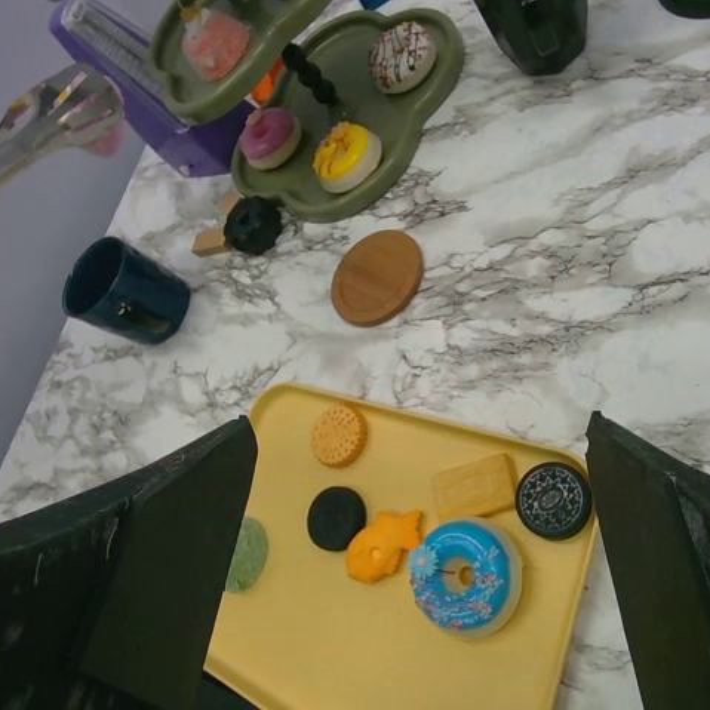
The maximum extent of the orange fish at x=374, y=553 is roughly 6.3 cm.
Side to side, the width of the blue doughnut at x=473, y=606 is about 6.5 cm.
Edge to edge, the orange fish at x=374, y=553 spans 3.1 cm.
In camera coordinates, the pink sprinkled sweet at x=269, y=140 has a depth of 60.8 cm.
